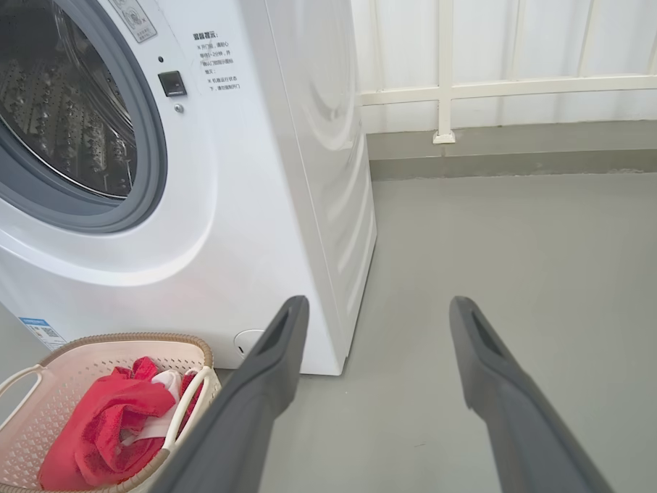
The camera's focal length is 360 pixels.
### From where this photo was taken, how far away is the white railing at (x=555, y=82) in inches? Tell me briefly.
The distance between the lens and the white railing at (x=555, y=82) is 35.9 inches.

### Estimate how far from the lens the low grey kerb at (x=555, y=159) is. (Unit: inches) Tell me briefly.
The z-distance from the camera to the low grey kerb at (x=555, y=159) is 35.8 inches.

### does the spot at (x=6, y=359) sit closer to the lens than the spot at (x=492, y=132) does
Return a boolean.
true

### is the spot at (x=541, y=69) closer than 70 inches to the camera
Return a boolean.
true

### Is the spot at (x=275, y=259) nearer than 6 inches to the camera or not? Return a boolean.
false

